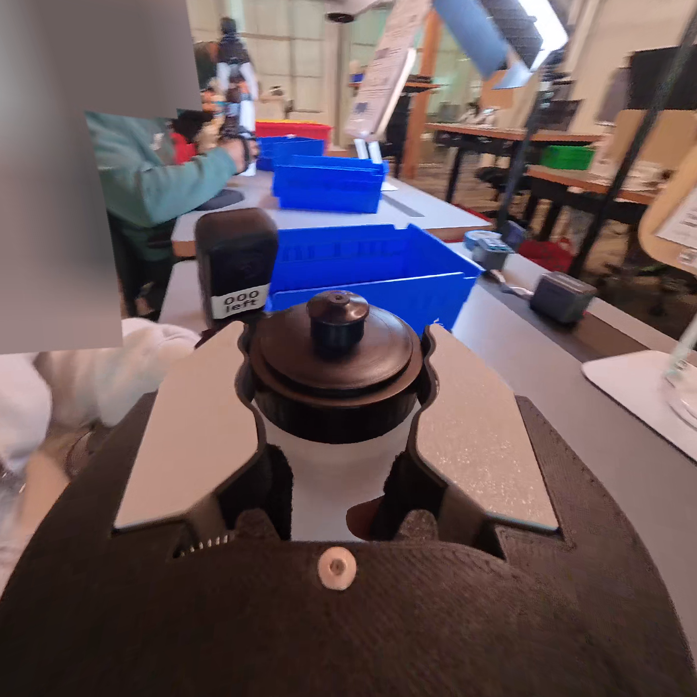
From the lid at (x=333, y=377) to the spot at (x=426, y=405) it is 3.1cm.
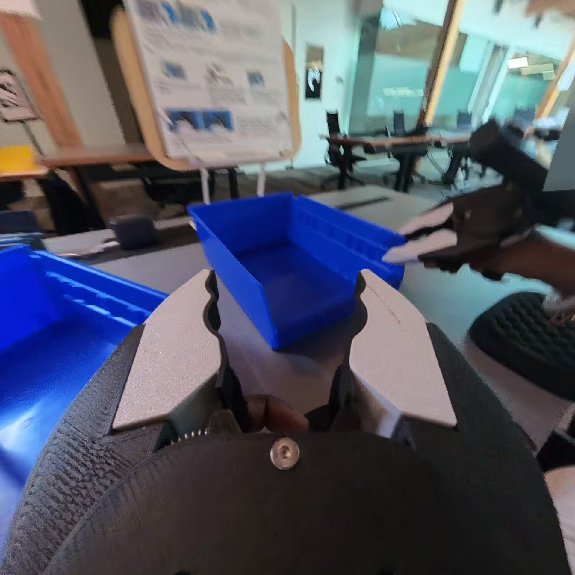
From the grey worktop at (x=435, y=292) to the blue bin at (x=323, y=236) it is 20.4cm.
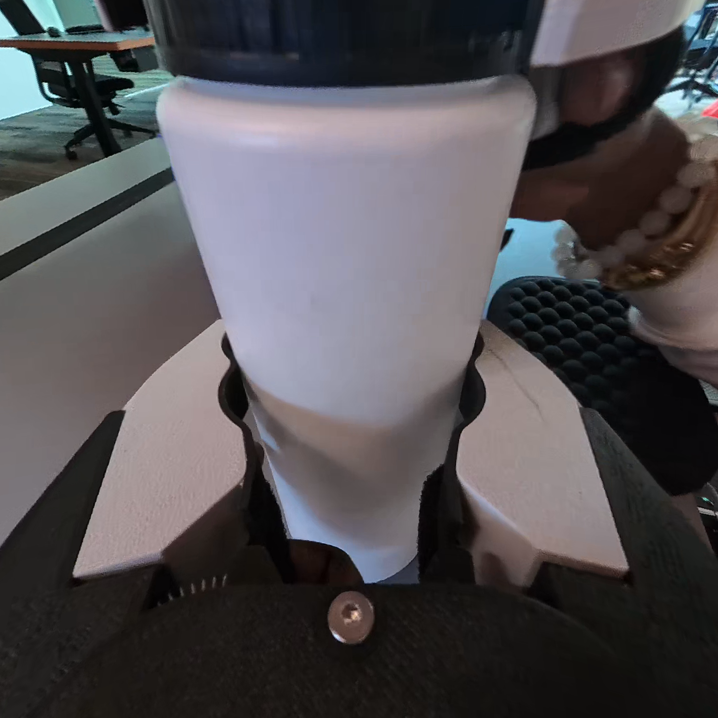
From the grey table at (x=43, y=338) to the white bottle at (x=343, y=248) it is 34.9cm.
